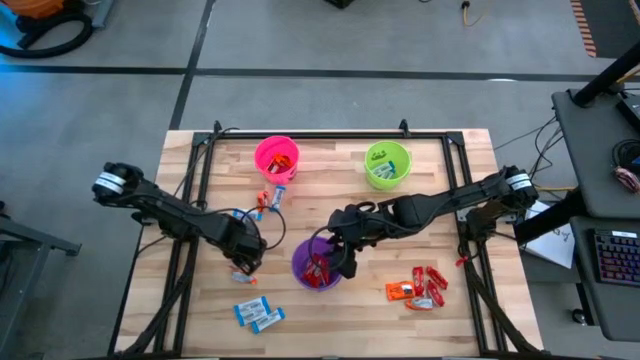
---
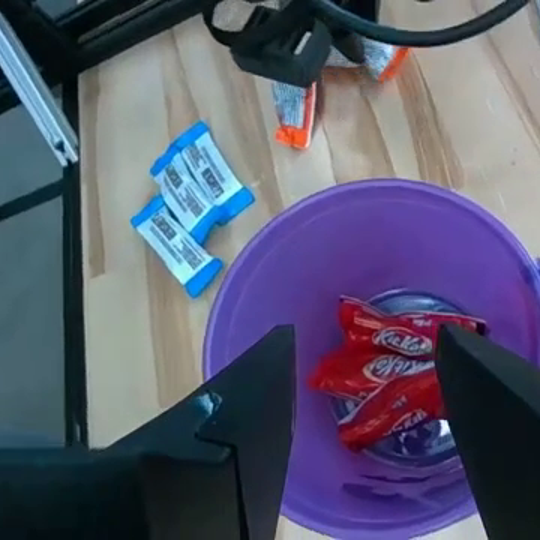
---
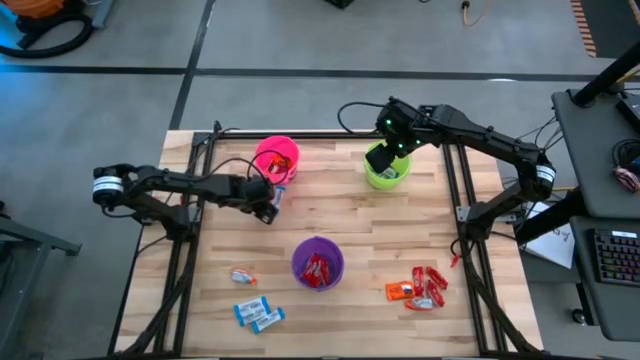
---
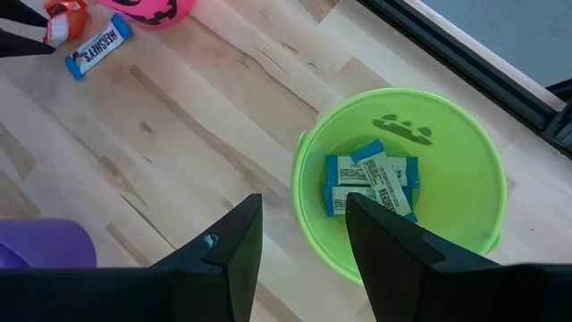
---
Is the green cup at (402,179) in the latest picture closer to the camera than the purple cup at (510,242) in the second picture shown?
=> nope
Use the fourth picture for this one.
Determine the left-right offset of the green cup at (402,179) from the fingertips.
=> 11.0 cm to the right
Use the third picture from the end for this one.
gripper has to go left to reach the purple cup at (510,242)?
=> nope
